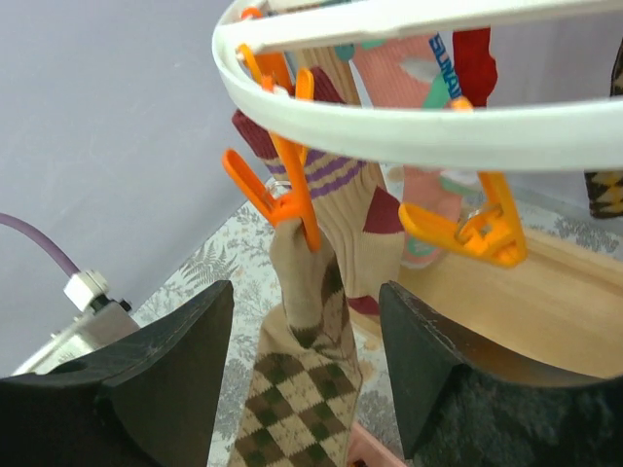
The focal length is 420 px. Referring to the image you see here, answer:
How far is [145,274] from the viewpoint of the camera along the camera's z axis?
2.717 ft

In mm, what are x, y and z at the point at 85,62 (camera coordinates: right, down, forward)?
(-332, -251, 612)

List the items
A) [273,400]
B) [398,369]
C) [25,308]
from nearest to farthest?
[398,369] < [273,400] < [25,308]

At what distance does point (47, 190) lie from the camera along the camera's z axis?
2.120 feet

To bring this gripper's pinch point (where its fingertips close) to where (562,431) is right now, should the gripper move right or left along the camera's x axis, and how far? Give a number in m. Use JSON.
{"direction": "right", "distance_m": 0.031}

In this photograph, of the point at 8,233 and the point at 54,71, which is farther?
the point at 8,233

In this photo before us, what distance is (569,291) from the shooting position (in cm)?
53.3

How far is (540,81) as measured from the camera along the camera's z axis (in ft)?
1.730

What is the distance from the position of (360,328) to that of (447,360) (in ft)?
1.775

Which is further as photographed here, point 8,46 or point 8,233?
point 8,233

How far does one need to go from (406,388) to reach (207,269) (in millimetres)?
707

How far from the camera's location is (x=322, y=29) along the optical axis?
0.190m

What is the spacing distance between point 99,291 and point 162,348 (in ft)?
0.623

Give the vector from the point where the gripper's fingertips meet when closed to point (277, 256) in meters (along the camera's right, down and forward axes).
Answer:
(-0.012, -0.010, 0.028)

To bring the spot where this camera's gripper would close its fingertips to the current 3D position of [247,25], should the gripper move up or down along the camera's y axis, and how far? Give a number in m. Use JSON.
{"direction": "up", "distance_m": 0.119}

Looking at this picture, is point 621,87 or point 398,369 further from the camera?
point 621,87

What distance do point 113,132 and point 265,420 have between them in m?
0.572

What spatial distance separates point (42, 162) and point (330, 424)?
0.594 m

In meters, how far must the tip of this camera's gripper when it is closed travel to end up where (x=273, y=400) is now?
0.163

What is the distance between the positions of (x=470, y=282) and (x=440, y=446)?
543mm

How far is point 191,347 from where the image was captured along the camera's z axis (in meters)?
0.097

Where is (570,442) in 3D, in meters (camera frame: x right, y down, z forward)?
(0.029, 0.023, 0.046)

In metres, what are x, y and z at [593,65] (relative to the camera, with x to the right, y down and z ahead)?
(0.316, -0.188, 0.471)

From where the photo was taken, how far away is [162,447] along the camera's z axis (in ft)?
0.258

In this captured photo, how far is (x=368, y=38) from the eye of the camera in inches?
7.56

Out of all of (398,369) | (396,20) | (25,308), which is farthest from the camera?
(25,308)

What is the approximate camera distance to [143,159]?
2.397 ft
